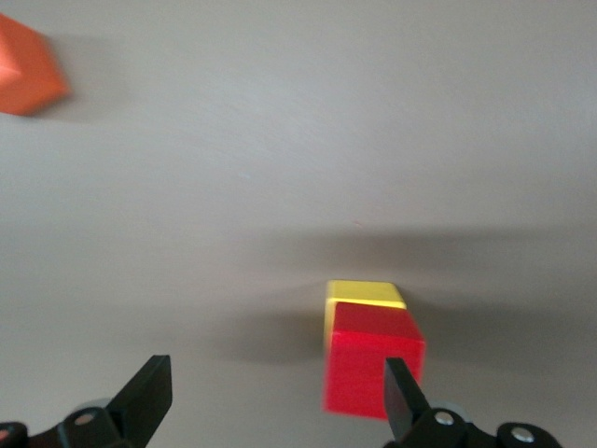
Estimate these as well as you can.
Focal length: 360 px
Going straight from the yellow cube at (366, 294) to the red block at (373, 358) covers 0.06 meters.
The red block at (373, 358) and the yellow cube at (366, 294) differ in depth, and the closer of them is the red block.
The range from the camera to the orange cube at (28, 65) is 0.25 meters.
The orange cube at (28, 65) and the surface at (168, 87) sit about 0.09 meters from each other.
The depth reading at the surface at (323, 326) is 0.29 meters.
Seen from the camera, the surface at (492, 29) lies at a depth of 0.25 meters.
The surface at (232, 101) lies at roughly 0.27 meters from the camera.
